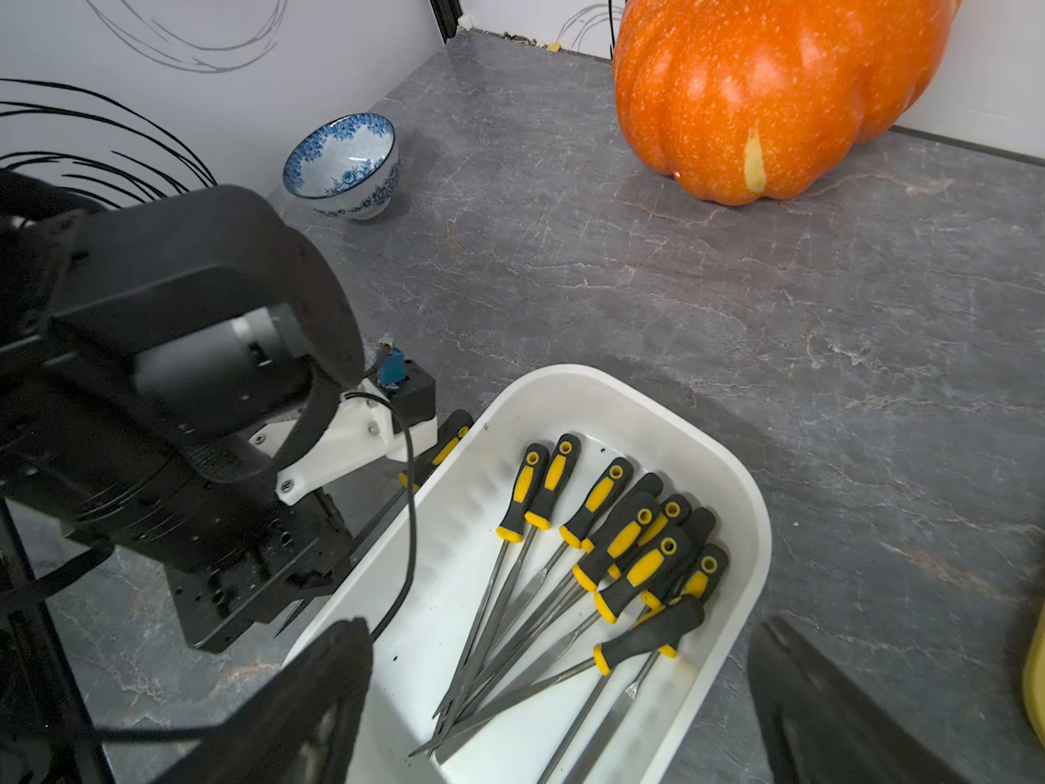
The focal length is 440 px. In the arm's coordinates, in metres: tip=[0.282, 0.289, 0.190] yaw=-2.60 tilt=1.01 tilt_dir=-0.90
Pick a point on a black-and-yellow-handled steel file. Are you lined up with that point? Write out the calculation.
Black-and-yellow-handled steel file: at (565, 455)
Where the gripper would land, going straight down: (621, 658)
Offset right in the picture ≈ -0.030 m
Offset up in the picture ≈ 0.109 m
Picture right, in the arm's axes = (cos(yaw), sin(yaw)) = (cos(-2.60), sin(-2.60)) = (-0.857, -0.516)
Picture up, in the arm's axes = (-sin(yaw), cos(yaw)) = (0.516, -0.857)
Move = offset right * picture right + offset up * picture up = -0.030 * (-0.857, -0.516) + 0.109 * (0.516, -0.857) = (0.082, -0.078) m
New position = tip + move = (0.282, 0.289) + (0.082, -0.078) = (0.364, 0.211) m
Distance to move = sqrt(0.082^2 + (-0.078)^2) = 0.113 m
Lined up (within 0.02 m)? 0.113 >= 0.02, so no
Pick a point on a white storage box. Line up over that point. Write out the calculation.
White storage box: at (565, 398)
Where the gripper would land, going straight down: (621, 658)
Offset right in the picture ≈ -0.025 m
Offset up in the picture ≈ 0.134 m
Picture right, in the arm's axes = (cos(yaw), sin(yaw)) = (cos(-2.60), sin(-2.60)) = (-0.857, -0.516)
Picture up, in the arm's axes = (-sin(yaw), cos(yaw)) = (0.516, -0.857)
Move = offset right * picture right + offset up * picture up = -0.025 * (-0.857, -0.516) + 0.134 * (0.516, -0.857) = (0.091, -0.102) m
New position = tip + move = (0.282, 0.289) + (0.091, -0.102) = (0.373, 0.187) m
Distance to move = sqrt(0.091^2 + (-0.102)^2) = 0.137 m
Lined up already (within 0.02 m)? 0.137 >= 0.02, so no
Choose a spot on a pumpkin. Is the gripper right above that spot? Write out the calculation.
Pumpkin: at (752, 85)
Where the gripper would land, going straight down: (621, 658)
Offset right in the picture ≈ 0.109 m
Offset up in the picture ≈ 0.295 m
Picture right, in the arm's axes = (cos(yaw), sin(yaw)) = (cos(-2.60), sin(-2.60)) = (-0.857, -0.516)
Picture up, in the arm's axes = (-sin(yaw), cos(yaw)) = (0.516, -0.857)
Move = offset right * picture right + offset up * picture up = 0.109 * (-0.857, -0.516) + 0.295 * (0.516, -0.857) = (0.059, -0.309) m
New position = tip + move = (0.282, 0.289) + (0.059, -0.309) = (0.341, -0.020) m
Distance to move = sqrt(0.059^2 + (-0.309)^2) = 0.315 m
Lined up (within 0.02 m)? 0.315 >= 0.02, so no
